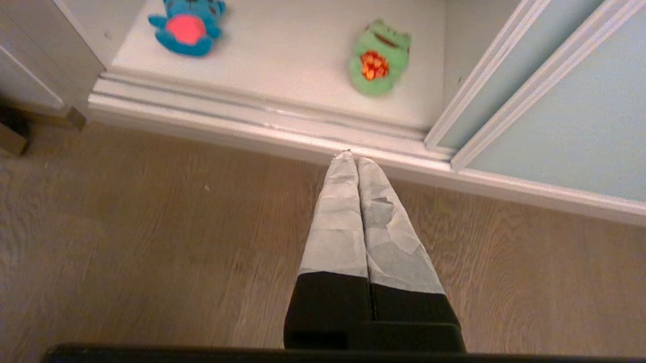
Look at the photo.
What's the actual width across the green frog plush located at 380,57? 121 mm
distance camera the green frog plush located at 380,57 719 mm
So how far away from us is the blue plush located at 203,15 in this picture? 726 mm
